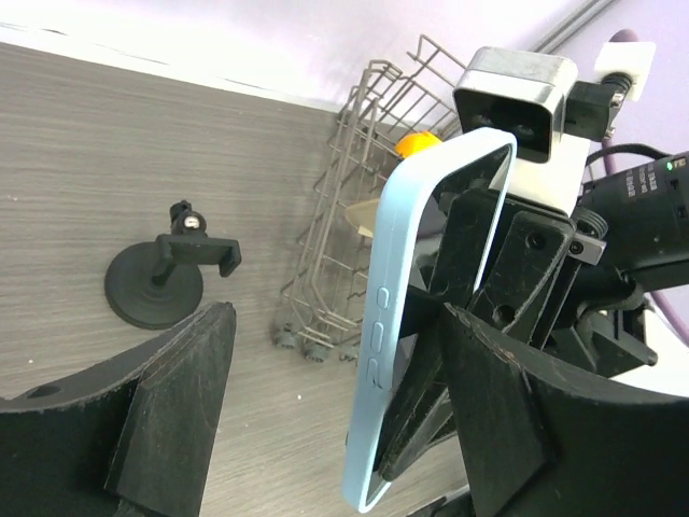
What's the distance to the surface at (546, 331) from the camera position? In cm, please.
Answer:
20.0 cm
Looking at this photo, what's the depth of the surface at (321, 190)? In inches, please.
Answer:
29.0 in
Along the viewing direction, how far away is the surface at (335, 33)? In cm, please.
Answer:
72.1 cm
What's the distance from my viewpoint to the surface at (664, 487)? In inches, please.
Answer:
2.0 in
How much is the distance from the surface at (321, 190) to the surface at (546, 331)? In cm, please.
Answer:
57.6 cm
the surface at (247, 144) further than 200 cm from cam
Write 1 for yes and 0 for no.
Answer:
0
